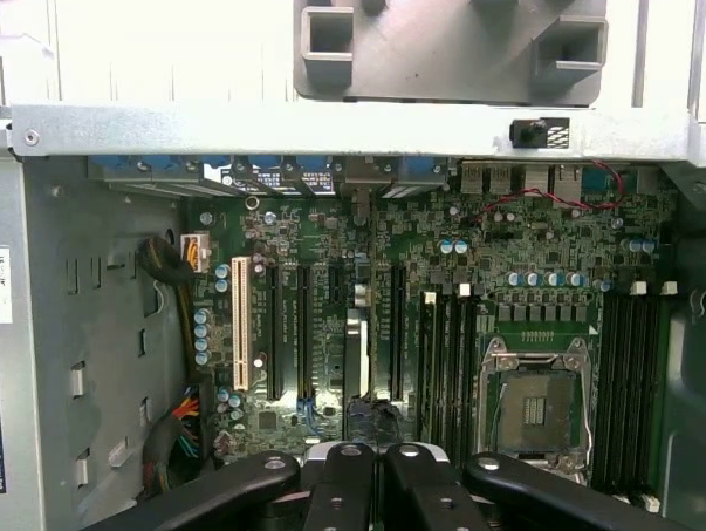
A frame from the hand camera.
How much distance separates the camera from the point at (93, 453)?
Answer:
about 197 mm
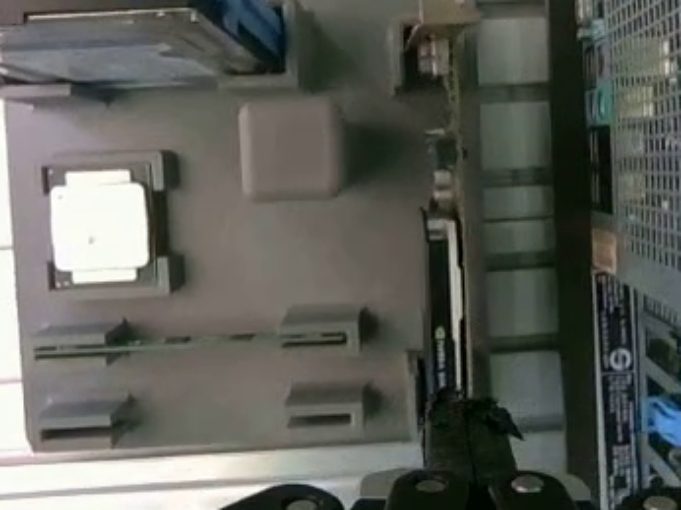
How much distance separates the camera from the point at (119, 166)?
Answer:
about 356 mm
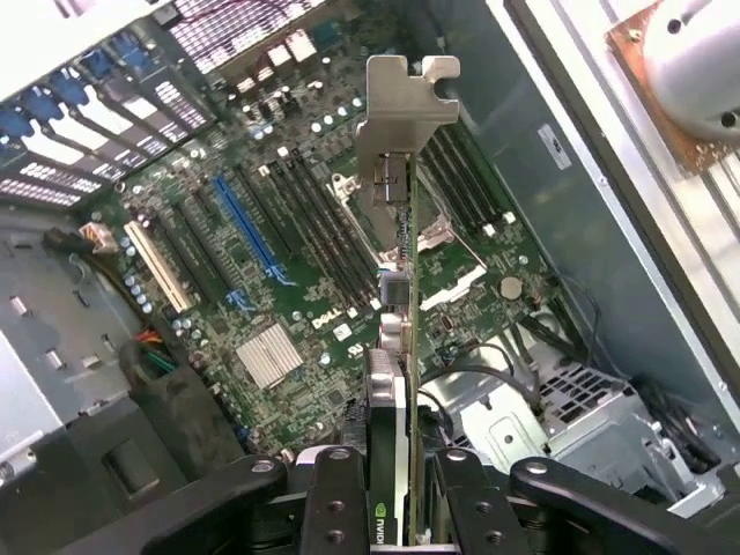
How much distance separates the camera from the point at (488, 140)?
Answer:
about 377 mm
